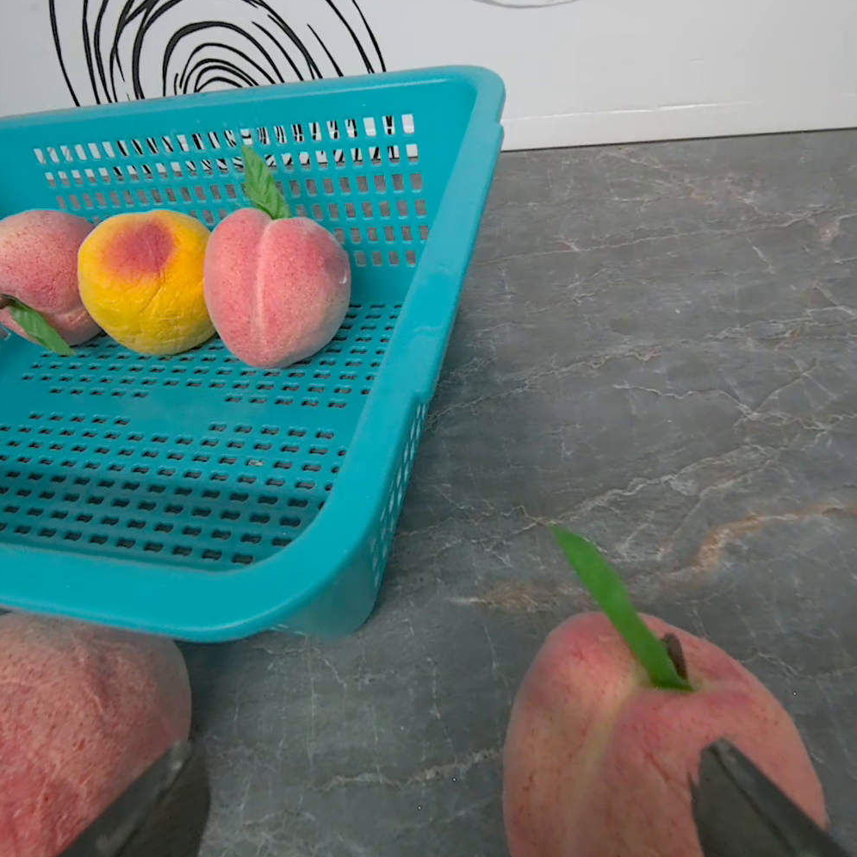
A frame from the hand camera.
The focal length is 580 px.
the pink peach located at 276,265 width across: 6.8cm
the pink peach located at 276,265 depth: 27.4cm
